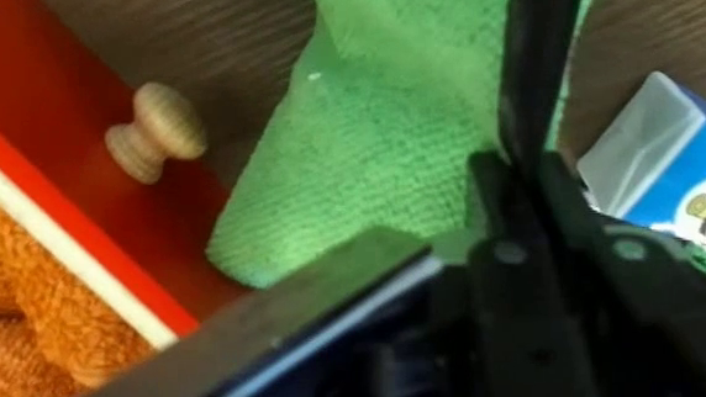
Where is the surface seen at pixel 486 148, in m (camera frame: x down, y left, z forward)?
(-0.010, -0.026, 0.177)

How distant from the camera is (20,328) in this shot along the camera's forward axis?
10.80 inches

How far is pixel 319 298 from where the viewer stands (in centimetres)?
11.4

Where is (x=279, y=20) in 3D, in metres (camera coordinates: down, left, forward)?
(-0.056, 0.023, 0.282)

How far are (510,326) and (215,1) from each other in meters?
0.20

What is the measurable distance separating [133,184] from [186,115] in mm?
37

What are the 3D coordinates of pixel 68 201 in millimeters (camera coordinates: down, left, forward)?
(0, 62, 201)

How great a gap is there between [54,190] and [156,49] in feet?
0.32

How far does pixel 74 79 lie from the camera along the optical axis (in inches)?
10.09

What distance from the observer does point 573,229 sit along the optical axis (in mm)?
139

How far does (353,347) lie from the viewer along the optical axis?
0.363 ft

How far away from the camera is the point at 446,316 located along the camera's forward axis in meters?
0.12

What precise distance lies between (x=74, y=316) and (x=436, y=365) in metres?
0.15

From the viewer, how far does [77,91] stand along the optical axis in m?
0.25

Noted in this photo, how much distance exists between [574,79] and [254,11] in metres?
0.10

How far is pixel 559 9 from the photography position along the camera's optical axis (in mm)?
145

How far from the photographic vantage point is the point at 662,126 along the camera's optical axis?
268 millimetres

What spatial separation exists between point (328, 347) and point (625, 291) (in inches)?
1.59
